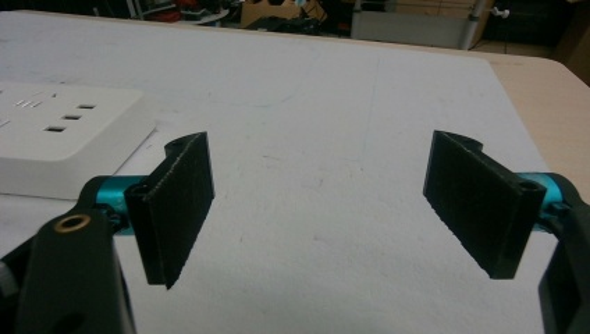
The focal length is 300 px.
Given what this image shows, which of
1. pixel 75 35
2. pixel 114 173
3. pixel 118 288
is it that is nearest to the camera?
pixel 118 288

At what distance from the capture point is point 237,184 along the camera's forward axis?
18.7cm

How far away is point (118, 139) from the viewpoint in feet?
0.634

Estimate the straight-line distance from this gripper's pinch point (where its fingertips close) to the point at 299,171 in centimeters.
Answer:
8.5

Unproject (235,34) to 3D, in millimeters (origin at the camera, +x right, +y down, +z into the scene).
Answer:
(-85, -192, 437)

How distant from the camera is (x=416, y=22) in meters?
1.613

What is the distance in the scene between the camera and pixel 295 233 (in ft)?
0.520

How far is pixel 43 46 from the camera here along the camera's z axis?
392mm

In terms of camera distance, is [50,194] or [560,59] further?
[560,59]

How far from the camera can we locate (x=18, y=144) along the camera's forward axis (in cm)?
16.8

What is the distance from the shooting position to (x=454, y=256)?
0.148 m

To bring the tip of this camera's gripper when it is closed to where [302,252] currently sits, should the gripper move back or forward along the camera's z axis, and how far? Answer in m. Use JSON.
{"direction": "forward", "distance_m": 0.037}

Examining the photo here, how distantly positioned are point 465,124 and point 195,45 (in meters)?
0.335

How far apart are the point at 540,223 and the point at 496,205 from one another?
13 mm

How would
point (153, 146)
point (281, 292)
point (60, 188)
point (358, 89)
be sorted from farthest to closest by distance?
point (358, 89), point (153, 146), point (60, 188), point (281, 292)

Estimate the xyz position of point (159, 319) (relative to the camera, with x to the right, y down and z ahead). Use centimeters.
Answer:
(-5.6, 6.3, 12.4)

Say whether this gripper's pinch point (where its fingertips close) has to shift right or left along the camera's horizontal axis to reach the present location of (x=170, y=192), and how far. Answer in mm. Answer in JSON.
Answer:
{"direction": "left", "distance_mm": 40}

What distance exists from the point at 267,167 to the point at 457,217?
0.127m

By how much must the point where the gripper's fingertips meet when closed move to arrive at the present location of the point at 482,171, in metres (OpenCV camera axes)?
(0.042, -0.005, -0.031)

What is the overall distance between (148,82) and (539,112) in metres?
0.372

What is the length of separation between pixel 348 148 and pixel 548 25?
2.543 meters

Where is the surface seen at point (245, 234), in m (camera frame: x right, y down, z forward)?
(-0.025, 0.035, 0.157)

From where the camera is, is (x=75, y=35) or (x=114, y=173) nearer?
(x=114, y=173)

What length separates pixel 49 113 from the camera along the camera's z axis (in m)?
0.194

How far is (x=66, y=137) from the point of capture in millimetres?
174

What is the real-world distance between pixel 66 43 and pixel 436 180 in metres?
0.490

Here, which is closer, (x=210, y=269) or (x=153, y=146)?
(x=210, y=269)
